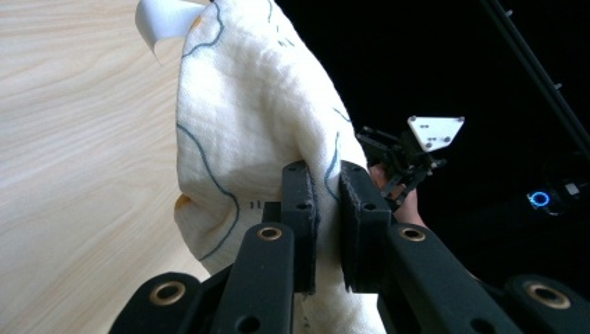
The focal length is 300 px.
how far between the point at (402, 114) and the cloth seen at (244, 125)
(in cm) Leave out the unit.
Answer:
107
